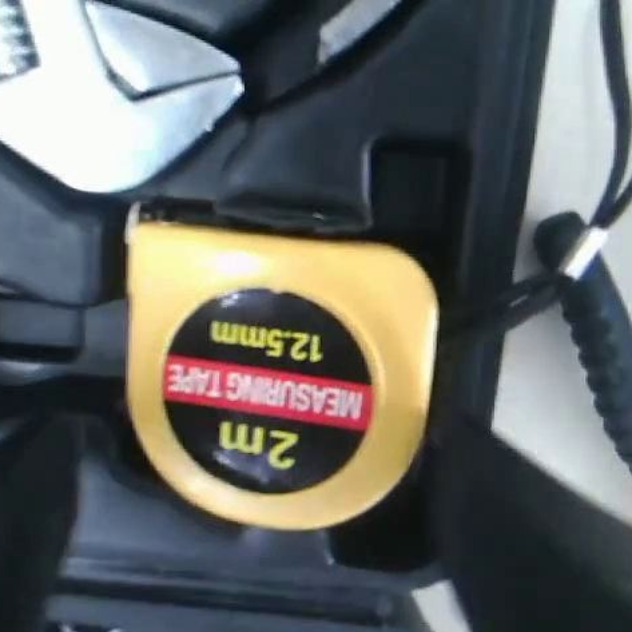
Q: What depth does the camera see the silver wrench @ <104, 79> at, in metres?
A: Roughly 0.123 m.
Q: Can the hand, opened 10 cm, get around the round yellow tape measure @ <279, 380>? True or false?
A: True.
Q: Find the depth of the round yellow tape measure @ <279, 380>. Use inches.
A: Roughly 5.0 in.
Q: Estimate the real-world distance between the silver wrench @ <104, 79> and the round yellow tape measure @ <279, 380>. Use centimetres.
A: Roughly 6.5 cm.
